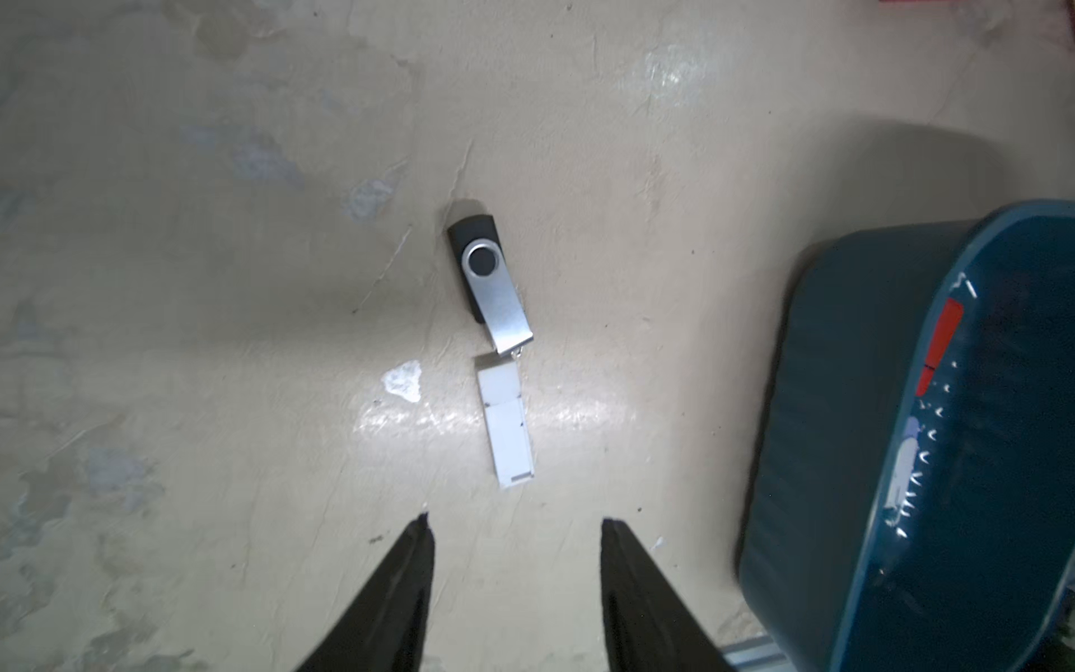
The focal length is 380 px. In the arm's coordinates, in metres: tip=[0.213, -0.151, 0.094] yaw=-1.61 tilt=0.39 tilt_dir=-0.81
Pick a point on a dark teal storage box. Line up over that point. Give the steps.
Dark teal storage box: pixel (908, 535)
Spot straight below the gripper: (479, 417)
Offset right in the image ~ 0.297 m
Offset up in the image ~ -0.115 m
Image right, in the arm's axes = (cos(yaw), sin(yaw)) = (cos(-1.61), sin(-1.61)) = (-0.039, -0.999)
Image up, in the arm's axes = (-sin(yaw), cos(yaw)) = (0.999, -0.039)
Move = offset right * image right + offset up * image up = 0.297 * (-0.039, -0.999) + (-0.115) * (0.999, -0.039) = (-0.126, -0.292) m
Target = tip + move = (0.213, -0.151) + (-0.126, -0.292) = (0.087, -0.443) m
Distance to move = sqrt((-0.126)**2 + (-0.292)**2) = 0.318 m
Lined up before moving (within 0.02 m)? 0.318 >= 0.02, so no
